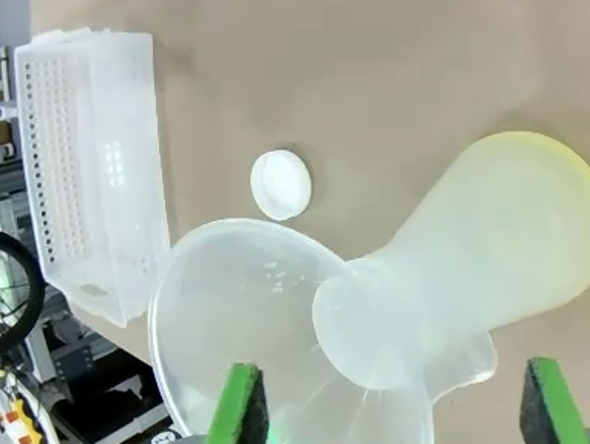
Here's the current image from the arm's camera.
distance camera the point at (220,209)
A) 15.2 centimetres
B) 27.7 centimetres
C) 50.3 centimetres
C

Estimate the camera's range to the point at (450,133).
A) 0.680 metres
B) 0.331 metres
B

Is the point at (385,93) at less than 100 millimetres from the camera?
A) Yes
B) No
B

